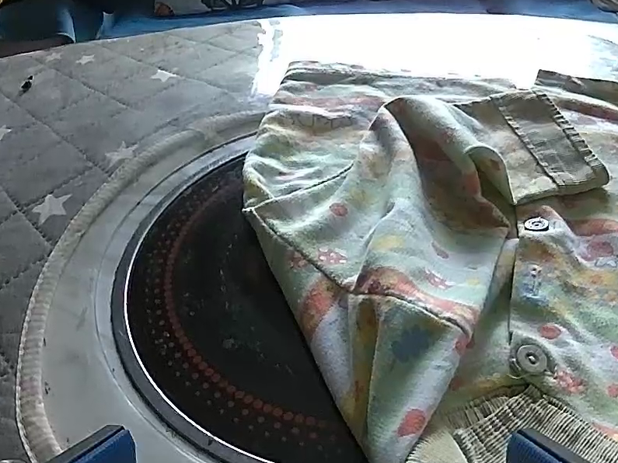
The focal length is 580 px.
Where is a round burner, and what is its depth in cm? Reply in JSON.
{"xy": [210, 322], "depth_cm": 24.7}
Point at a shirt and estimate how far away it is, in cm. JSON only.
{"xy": [521, 259], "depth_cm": 25.3}
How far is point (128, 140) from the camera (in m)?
0.35
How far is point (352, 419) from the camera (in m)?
0.20
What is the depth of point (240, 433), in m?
0.21
